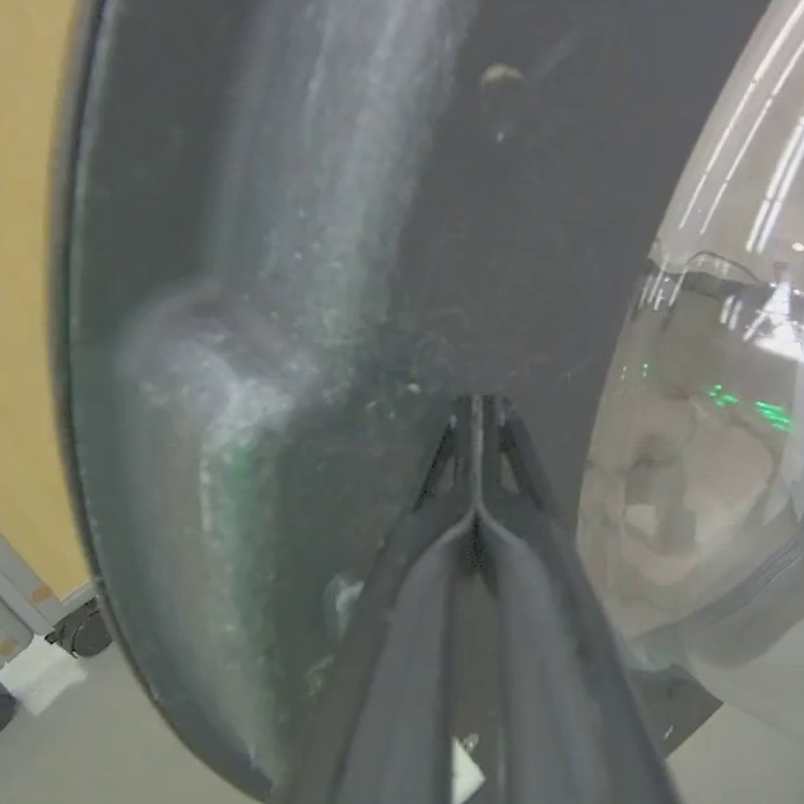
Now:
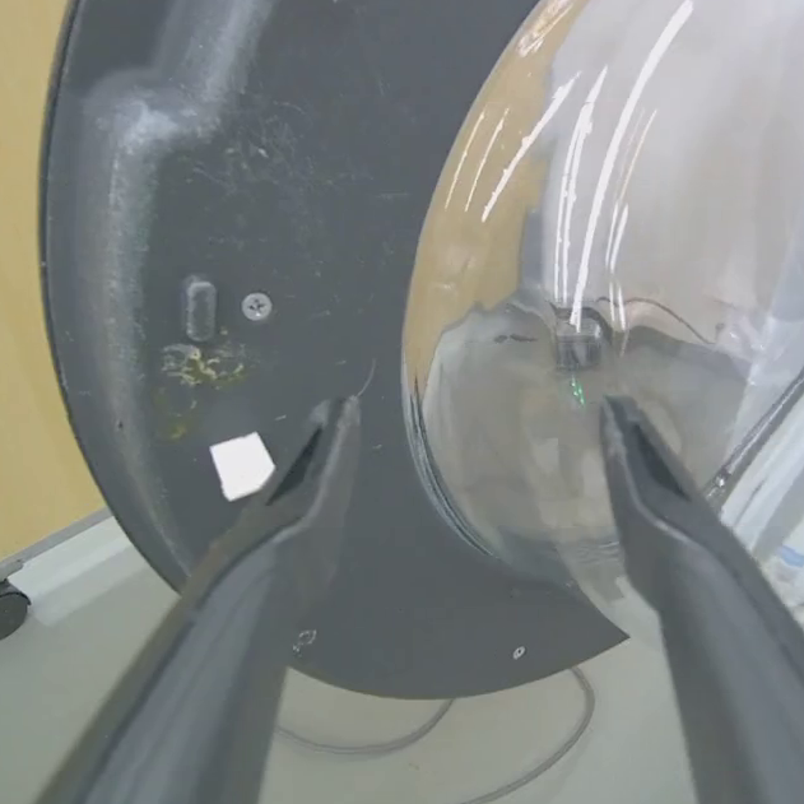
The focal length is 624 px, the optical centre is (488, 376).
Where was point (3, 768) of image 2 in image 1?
[117, 779]
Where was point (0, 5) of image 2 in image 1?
out of view
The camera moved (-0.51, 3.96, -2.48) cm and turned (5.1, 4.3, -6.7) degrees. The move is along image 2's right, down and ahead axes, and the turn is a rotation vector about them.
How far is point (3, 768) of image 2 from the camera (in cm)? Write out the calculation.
In image 1: (117, 779)
Lens distortion: too large to triangulate
Depth ≈ 61.3 cm
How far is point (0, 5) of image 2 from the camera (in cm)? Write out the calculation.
In image 1: out of view, so can't triangulate
Depth ≈ 61.1 cm
